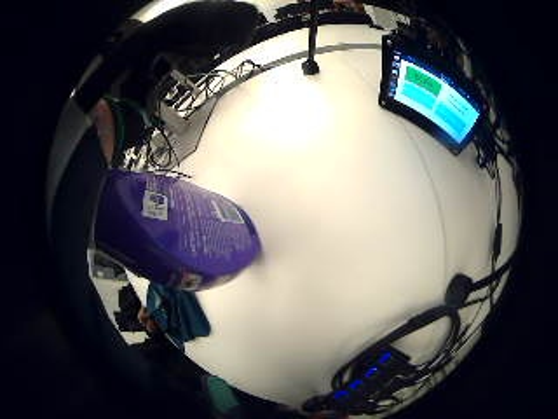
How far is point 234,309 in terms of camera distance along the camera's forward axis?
0.132 m

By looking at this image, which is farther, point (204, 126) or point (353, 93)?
point (204, 126)

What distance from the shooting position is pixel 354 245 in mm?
106

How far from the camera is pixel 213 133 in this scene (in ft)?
0.836

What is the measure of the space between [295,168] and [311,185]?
0.029 m

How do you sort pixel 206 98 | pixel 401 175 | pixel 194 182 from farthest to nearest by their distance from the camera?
1. pixel 206 98
2. pixel 194 182
3. pixel 401 175

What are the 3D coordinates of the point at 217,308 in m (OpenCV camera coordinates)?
(-0.095, 0.153, 0.142)

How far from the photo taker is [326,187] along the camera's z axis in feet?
0.426

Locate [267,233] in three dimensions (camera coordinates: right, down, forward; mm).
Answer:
(-17, 34, 142)

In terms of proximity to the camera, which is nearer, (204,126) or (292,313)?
(292,313)

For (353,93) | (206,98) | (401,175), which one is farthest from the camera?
(206,98)

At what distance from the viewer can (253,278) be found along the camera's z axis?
13.4 centimetres

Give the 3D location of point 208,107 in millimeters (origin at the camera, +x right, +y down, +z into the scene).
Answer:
(-230, -291, 312)

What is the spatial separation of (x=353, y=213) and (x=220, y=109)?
0.389m

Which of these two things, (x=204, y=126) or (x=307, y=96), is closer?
(x=307, y=96)

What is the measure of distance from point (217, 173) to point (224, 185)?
0.116 feet

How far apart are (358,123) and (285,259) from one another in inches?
7.10

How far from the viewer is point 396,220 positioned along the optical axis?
95 mm

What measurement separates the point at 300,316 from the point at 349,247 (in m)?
0.086

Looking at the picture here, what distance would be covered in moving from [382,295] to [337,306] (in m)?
0.043

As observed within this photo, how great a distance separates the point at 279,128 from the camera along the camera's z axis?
177 millimetres

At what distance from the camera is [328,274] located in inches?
4.23

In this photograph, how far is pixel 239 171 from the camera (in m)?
0.184
